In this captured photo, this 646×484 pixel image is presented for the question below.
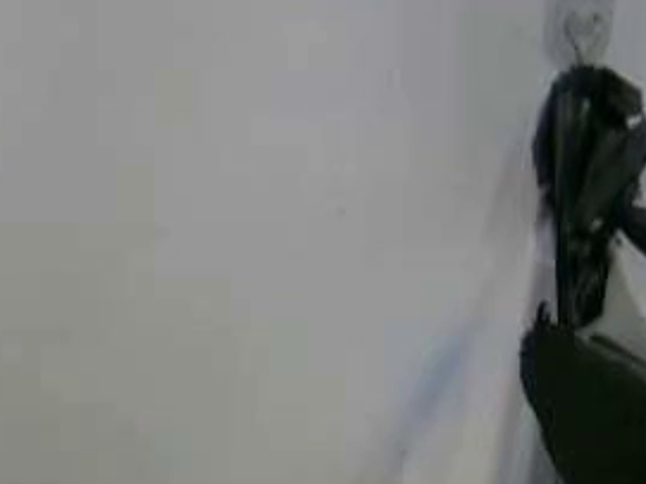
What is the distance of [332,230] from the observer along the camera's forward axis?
45.5cm

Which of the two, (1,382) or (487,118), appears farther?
(487,118)

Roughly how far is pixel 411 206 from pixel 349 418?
0.098 m

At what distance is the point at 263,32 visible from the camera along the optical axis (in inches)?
17.32

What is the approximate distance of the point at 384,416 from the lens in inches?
18.40

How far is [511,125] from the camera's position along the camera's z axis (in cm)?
48.6

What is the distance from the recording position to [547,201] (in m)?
0.470

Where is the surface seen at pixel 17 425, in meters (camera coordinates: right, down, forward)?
(-0.168, 0.076, 0.403)

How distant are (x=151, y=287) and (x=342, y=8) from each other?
15.7cm

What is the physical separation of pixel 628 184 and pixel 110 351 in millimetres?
290

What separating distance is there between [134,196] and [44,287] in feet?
0.206

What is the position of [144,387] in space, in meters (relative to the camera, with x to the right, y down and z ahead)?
(-0.100, 0.061, 0.424)

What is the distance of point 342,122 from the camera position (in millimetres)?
455

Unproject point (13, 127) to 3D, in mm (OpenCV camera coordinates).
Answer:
(-166, -48, 399)

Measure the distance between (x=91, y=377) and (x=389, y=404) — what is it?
0.174 meters

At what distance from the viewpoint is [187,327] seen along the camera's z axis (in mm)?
431

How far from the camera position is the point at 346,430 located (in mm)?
461

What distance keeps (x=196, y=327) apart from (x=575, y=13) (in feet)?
0.836

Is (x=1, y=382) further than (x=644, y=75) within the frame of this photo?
No

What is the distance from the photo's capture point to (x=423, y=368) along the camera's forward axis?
1.554ft
